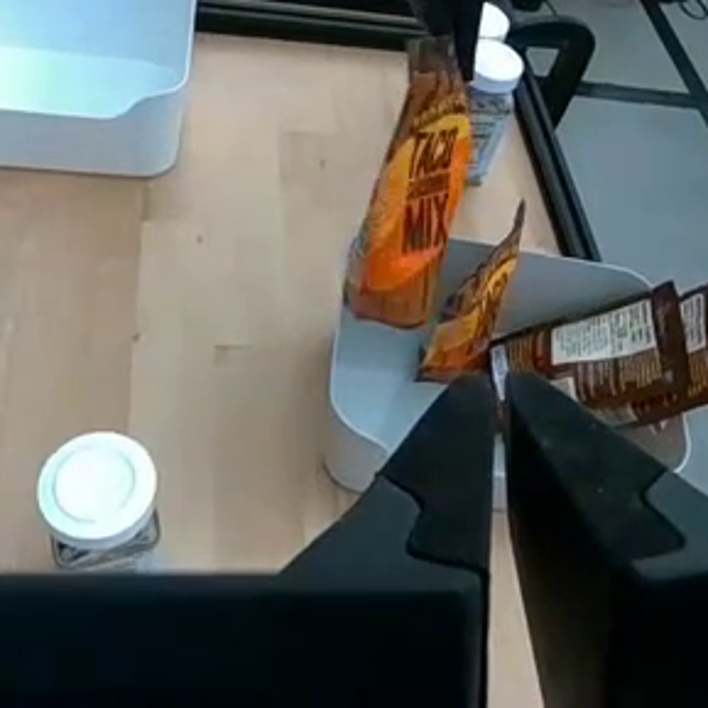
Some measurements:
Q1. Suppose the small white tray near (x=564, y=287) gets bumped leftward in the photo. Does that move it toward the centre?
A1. Yes.

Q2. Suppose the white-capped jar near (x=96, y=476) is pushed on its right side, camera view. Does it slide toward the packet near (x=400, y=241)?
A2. No.

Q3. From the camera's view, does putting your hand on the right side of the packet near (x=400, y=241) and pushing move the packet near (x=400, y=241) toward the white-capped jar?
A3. Yes.

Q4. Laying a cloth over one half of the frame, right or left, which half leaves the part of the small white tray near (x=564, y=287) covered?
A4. Right.

